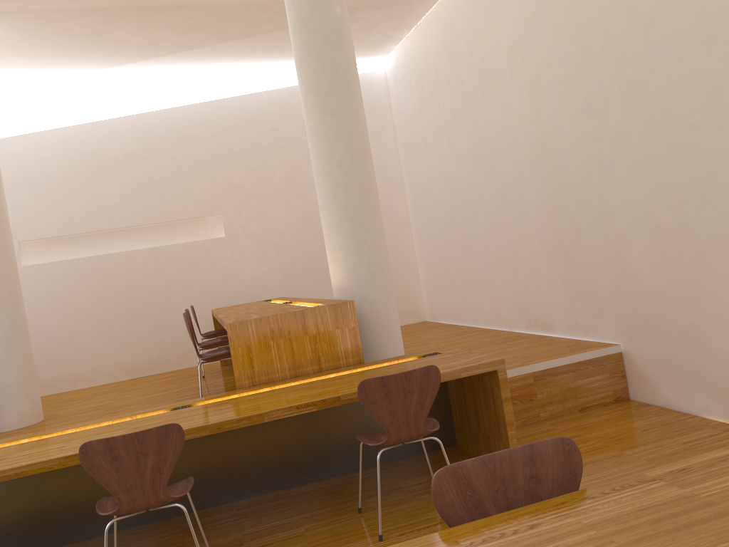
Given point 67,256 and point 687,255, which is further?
point 67,256

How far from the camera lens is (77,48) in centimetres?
588

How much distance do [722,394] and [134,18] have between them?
17.3ft

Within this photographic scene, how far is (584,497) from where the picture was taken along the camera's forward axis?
1.38 meters

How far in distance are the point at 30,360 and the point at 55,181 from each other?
96.5 inches

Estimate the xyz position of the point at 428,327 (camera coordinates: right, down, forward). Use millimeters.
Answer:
(721, 601, 7063)

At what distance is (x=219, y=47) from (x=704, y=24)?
4.59 meters

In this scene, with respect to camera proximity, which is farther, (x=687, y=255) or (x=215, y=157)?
(x=215, y=157)

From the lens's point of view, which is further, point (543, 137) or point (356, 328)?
point (543, 137)

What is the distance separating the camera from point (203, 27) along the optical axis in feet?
19.1

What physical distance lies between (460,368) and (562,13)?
8.71 feet

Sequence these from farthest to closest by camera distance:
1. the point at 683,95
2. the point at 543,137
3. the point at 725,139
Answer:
the point at 543,137, the point at 683,95, the point at 725,139

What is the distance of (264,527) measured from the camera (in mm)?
3080

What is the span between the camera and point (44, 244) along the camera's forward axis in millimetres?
6879

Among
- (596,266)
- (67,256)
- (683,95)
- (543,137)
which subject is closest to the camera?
(683,95)

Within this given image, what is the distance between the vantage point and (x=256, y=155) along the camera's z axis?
287 inches

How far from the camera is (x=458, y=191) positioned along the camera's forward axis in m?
6.29

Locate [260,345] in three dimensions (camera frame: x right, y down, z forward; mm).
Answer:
(-599, 415, 3626)

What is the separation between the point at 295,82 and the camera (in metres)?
7.56

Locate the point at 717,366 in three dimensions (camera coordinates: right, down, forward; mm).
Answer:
(1943, 512, 3477)

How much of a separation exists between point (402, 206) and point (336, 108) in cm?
359

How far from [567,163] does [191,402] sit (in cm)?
300

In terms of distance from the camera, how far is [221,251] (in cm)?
715
